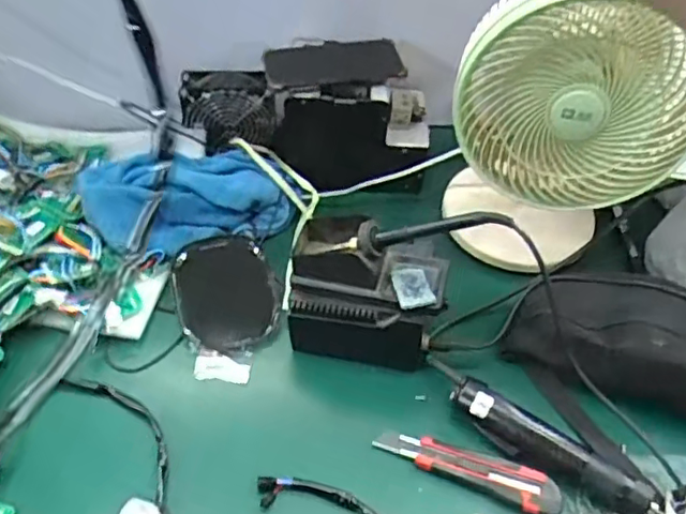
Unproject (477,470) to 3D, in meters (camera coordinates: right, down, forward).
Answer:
(0.129, 0.204, 0.599)

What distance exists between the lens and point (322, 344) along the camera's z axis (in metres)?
0.685

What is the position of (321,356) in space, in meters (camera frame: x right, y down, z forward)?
(-0.024, 0.110, 0.698)

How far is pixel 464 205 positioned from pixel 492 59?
0.295 meters

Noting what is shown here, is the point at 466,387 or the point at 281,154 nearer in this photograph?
the point at 466,387

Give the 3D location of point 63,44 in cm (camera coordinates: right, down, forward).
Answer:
(-35.2, -26.7, 82.1)

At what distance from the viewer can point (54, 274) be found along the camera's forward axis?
0.705m

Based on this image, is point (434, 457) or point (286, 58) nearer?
point (434, 457)

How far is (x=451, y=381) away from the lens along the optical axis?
25.83 inches

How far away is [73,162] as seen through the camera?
825mm

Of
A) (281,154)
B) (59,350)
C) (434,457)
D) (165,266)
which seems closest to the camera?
(434,457)

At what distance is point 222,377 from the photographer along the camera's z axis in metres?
0.658

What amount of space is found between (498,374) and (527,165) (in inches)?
8.60

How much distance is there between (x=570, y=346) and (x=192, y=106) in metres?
0.544

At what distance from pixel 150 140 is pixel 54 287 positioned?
0.892ft

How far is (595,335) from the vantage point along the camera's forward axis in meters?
0.644

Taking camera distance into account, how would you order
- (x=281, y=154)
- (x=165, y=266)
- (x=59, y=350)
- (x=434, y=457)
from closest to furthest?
(x=434, y=457) < (x=59, y=350) < (x=165, y=266) < (x=281, y=154)

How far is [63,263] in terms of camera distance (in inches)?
28.21

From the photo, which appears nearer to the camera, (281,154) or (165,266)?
(165,266)

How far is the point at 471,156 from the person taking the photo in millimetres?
674

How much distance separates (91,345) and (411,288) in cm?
35.0

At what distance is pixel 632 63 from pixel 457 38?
0.390 m

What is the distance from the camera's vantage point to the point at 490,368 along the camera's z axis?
2.189 ft
